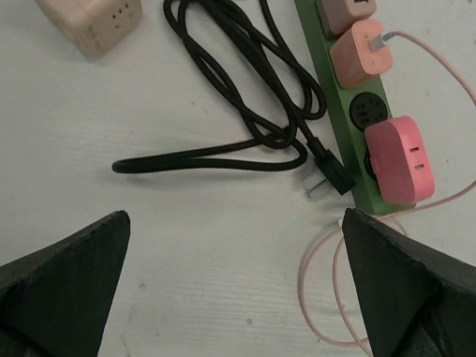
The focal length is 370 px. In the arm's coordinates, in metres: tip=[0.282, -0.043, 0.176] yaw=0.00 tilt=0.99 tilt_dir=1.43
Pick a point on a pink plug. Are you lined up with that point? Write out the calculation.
Pink plug: at (395, 143)
Where the gripper would land if lowered straight down: (203, 209)
Gap right in the picture ~ 0.132 m
Gap up in the picture ~ 0.048 m
Picture right, in the arm's axes = (cos(yaw), sin(yaw)) = (cos(0.00), sin(0.00)) = (1.000, 0.000)
Picture up, in the arm's axes = (-sin(yaw), cos(yaw)) = (0.000, 1.000)
Move = gap right * picture right + gap up * picture up = 0.132 * (1.000, 0.000) + 0.048 * (0.000, 1.000) = (0.132, 0.048) m
New position = tip + move = (0.282, -0.043) + (0.132, 0.048) = (0.414, 0.005) m
Length of the move = sqrt(0.132**2 + 0.048**2) = 0.140 m
Lined up (within 0.02 m)? 0.140 >= 0.02, so no
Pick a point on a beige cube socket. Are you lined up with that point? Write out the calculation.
Beige cube socket: at (346, 0)
Where the gripper would land if lowered straight down: (203, 209)
Gap right in the picture ~ 0.097 m
Gap up in the picture ~ 0.156 m
Picture right, in the arm's axes = (cos(yaw), sin(yaw)) = (cos(0.00), sin(0.00)) = (1.000, 0.000)
Picture up, in the arm's axes = (-sin(yaw), cos(yaw)) = (0.000, 1.000)
Move = gap right * picture right + gap up * picture up = 0.097 * (1.000, 0.000) + 0.156 * (0.000, 1.000) = (0.097, 0.156) m
New position = tip + move = (0.282, -0.043) + (0.097, 0.156) = (0.379, 0.113) m
Length of the move = sqrt(0.097**2 + 0.156**2) = 0.184 m
Lined up (within 0.02 m)? 0.184 >= 0.02, so no
